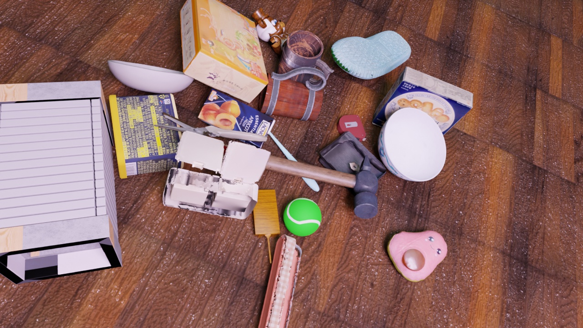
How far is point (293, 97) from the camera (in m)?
0.77
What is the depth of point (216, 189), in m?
0.61
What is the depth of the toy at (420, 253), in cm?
74.4
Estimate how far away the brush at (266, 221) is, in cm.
71.8
